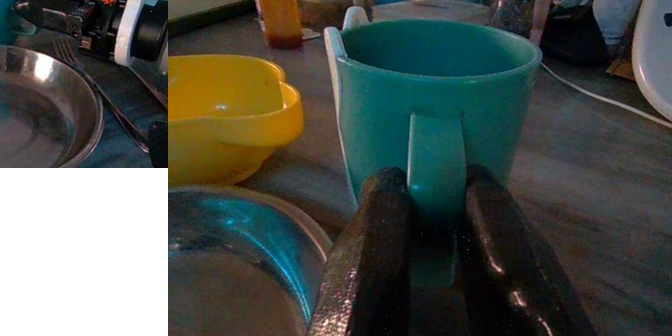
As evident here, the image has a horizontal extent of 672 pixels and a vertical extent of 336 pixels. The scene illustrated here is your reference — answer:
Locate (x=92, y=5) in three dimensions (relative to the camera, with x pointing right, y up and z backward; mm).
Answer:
(6, 58, -220)

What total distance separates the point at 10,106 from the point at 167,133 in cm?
16.2

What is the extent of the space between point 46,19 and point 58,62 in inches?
1.53

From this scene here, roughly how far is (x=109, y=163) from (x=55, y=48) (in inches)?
6.19

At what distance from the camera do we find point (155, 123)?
10.4cm

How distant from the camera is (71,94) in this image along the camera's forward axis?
239mm

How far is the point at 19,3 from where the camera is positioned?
9.62 inches

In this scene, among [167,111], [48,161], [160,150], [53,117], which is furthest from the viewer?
[167,111]

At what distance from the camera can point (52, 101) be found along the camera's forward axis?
0.791 ft

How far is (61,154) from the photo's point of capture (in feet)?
0.655

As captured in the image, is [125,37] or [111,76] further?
[111,76]

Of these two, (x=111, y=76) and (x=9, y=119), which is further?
(x=111, y=76)

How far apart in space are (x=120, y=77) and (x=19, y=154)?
14.3 centimetres

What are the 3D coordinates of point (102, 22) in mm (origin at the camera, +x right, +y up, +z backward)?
(13, 46, -221)

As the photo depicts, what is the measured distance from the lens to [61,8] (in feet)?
0.730

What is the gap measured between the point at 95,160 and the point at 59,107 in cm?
5.5

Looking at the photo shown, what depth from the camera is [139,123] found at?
24.6 cm

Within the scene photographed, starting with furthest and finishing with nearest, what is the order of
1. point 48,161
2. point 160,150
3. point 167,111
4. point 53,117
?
point 167,111 → point 53,117 → point 48,161 → point 160,150

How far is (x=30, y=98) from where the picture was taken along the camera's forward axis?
9.51 inches

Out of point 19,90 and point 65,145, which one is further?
point 19,90

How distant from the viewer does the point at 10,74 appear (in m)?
0.253

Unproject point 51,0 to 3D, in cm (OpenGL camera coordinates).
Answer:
(-2.7, 6.7, -23.2)

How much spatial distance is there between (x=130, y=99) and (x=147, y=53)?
0.199 feet
